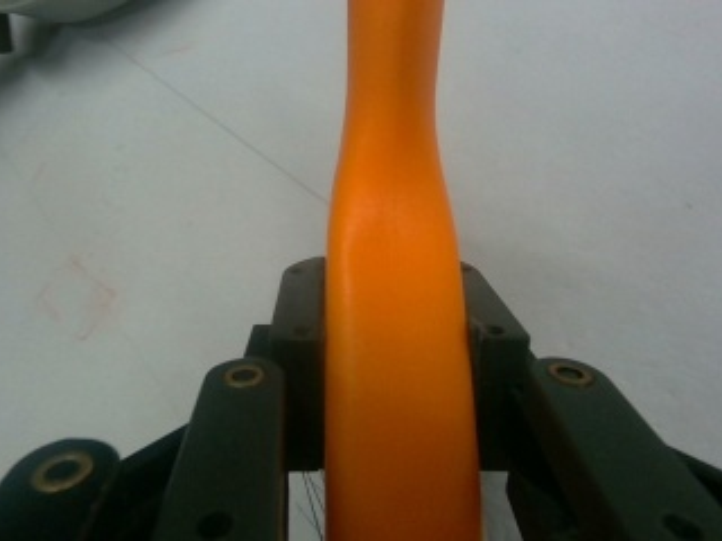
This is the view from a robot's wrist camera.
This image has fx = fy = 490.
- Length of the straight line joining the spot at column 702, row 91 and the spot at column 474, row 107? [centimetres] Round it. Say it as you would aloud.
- Seven centimetres
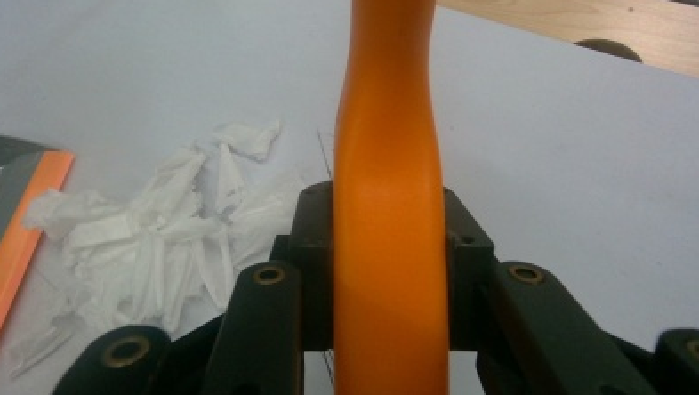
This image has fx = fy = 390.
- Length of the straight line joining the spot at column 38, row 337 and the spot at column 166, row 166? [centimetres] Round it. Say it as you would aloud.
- Eleven centimetres
